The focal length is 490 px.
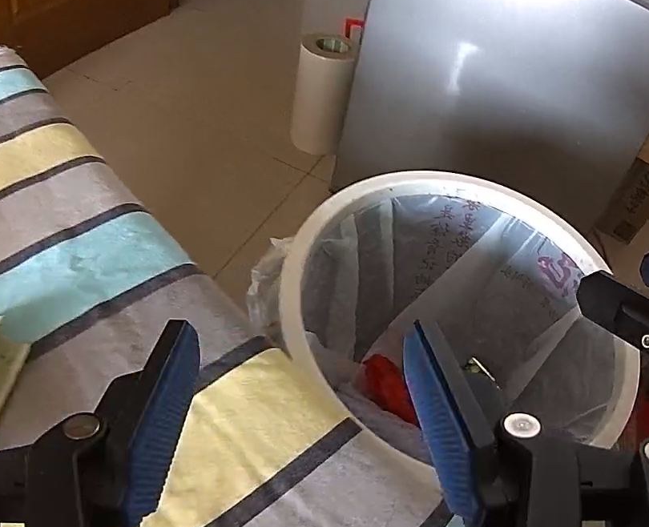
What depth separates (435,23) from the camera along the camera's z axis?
638 mm

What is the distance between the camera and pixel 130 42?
1.34 metres

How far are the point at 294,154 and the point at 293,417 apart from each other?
963mm

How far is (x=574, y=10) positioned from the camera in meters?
0.53

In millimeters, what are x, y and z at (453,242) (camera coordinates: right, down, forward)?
(105, -16, 393)

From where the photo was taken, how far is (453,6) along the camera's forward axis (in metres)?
0.61

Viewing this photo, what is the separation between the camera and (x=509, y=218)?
363 millimetres

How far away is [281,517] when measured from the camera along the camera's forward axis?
15.7 centimetres

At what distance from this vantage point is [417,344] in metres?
0.11

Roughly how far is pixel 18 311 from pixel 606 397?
33.1cm

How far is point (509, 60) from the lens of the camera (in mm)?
621

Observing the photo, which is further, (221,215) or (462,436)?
(221,215)

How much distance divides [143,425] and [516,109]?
0.71 m

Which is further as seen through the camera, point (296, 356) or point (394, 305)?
point (394, 305)

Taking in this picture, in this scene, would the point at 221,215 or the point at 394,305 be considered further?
the point at 221,215

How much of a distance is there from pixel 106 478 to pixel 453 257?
0.36 m

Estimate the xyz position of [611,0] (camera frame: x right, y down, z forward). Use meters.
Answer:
(0.382, -0.327, 0.494)

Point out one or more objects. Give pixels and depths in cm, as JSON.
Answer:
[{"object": "bin", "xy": [620, 410], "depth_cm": 24.7}, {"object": "paper roll", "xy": [324, 91], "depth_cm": 97.2}, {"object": "striped cloth", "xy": [7, 219], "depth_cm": 21.8}]
